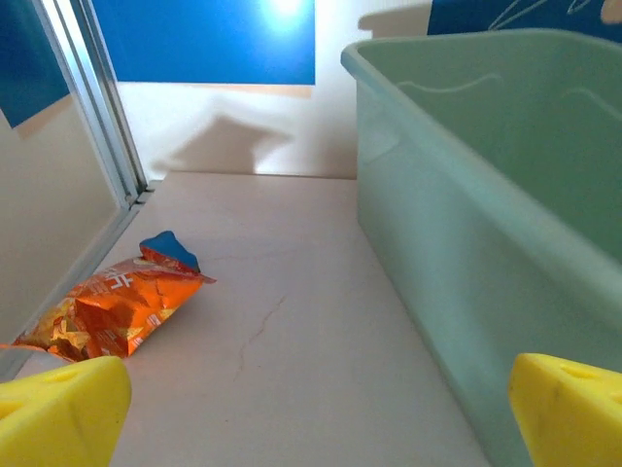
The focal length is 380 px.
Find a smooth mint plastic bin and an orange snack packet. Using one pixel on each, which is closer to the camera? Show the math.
Smooth mint plastic bin: pixel (491, 130), depth ≈ 44.5 cm
Orange snack packet: pixel (111, 311), depth ≈ 27.6 cm
Compare the depths: 27.6 < 44.5
Closer to the camera: orange snack packet
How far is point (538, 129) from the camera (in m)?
0.422
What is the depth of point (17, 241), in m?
0.380
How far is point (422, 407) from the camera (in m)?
0.285
